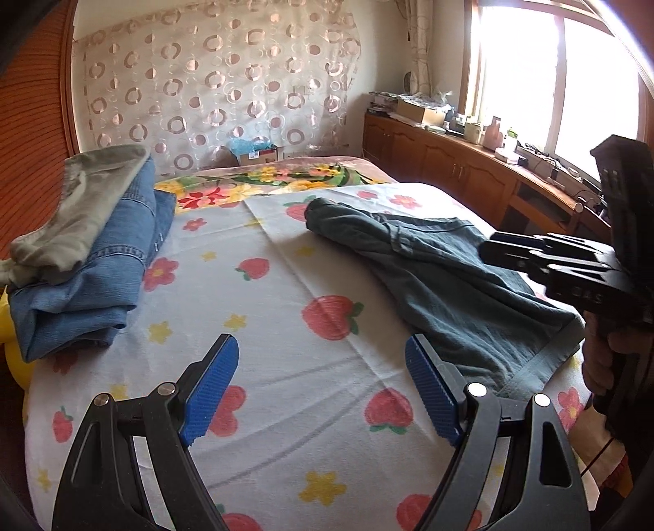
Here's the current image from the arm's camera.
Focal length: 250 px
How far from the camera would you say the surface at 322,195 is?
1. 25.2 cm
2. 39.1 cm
2
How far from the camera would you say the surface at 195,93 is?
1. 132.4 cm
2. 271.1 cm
1
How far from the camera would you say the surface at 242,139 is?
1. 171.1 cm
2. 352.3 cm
1
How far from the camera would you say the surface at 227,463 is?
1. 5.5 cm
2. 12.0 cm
2
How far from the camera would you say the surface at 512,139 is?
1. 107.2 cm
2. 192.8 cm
1
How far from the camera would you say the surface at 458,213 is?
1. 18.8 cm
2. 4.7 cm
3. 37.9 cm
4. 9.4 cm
3
